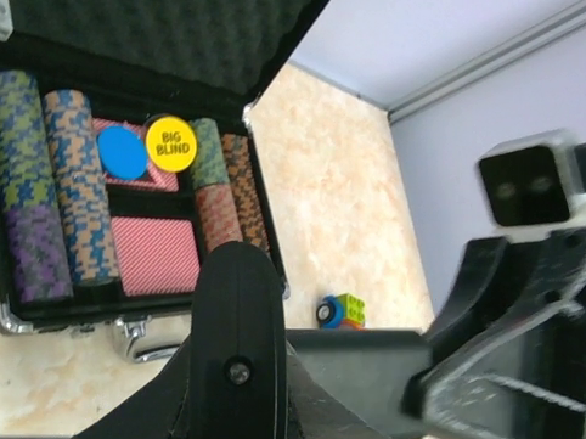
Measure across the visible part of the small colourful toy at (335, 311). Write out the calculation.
Actual size ≈ 5.6 cm
Endpoints: (316, 311), (364, 311)
Size in pixels = 364 − 316 = 48 px
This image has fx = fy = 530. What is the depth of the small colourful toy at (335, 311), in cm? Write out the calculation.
Depth = focal length × actual size ÷ size in pixels = 530 × 5.6 ÷ 48 = 61.8 cm
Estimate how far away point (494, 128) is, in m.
0.863
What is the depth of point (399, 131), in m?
0.978
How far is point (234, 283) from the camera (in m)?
0.082
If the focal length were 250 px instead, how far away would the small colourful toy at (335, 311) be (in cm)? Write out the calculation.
Depth = focal length × actual size ÷ size in pixels = 250 × 5.6 ÷ 48 = 29.2 cm
